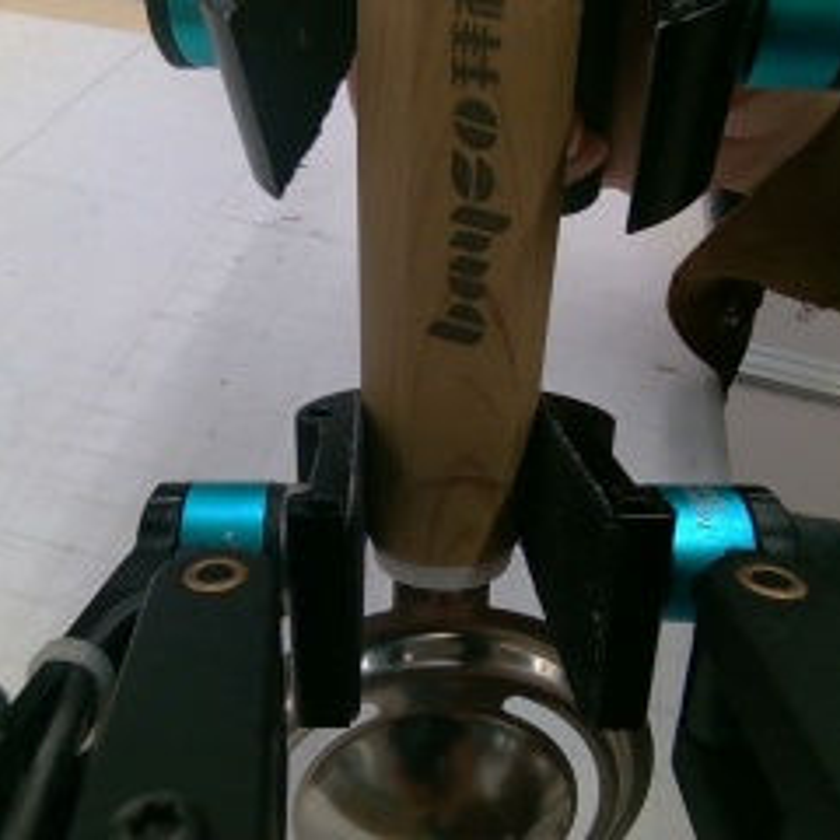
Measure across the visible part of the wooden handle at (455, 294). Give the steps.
Physical size ≈ 2.1 cm
Edge pixels: (362, 294), (547, 294)
Apparent size = 547 - 362 = 185 px
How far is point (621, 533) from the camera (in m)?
0.07
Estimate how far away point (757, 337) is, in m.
1.31
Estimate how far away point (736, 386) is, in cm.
123.0
